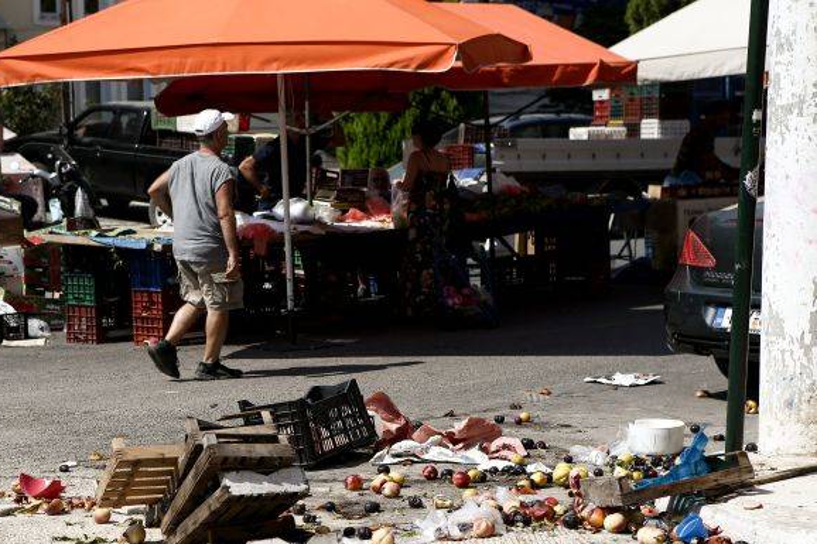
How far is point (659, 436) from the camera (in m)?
8.16
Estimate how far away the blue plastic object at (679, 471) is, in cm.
703.9
